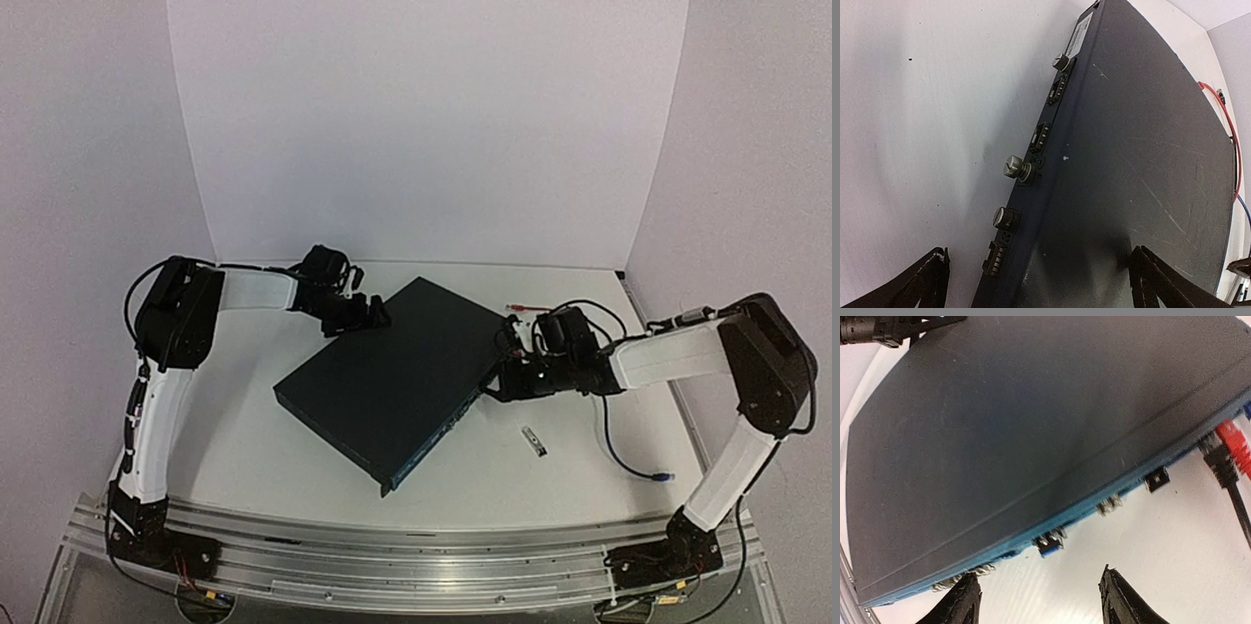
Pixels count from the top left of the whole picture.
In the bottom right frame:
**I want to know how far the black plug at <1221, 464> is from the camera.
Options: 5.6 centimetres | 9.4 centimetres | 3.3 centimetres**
9.4 centimetres

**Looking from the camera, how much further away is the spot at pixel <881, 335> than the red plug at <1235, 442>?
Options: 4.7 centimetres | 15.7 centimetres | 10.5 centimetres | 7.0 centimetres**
7.0 centimetres

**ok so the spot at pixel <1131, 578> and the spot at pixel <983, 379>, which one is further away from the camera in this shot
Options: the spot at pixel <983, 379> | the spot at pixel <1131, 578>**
the spot at pixel <983, 379>

